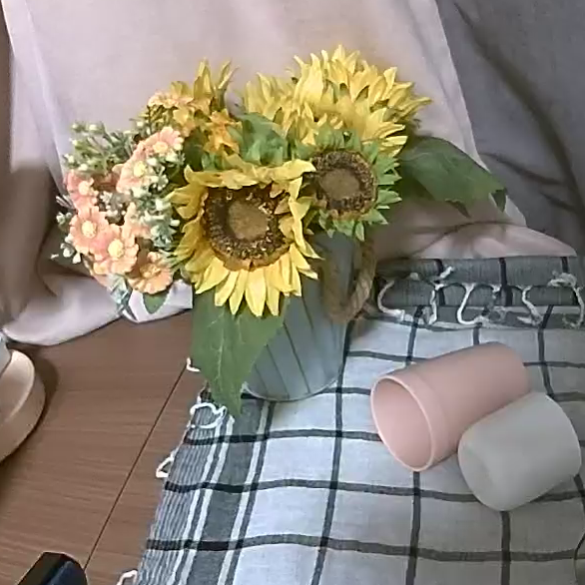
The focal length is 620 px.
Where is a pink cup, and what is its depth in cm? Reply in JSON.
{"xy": [421, 405], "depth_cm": 40.7}
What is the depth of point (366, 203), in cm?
35.5
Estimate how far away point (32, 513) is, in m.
0.46
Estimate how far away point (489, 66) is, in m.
0.51
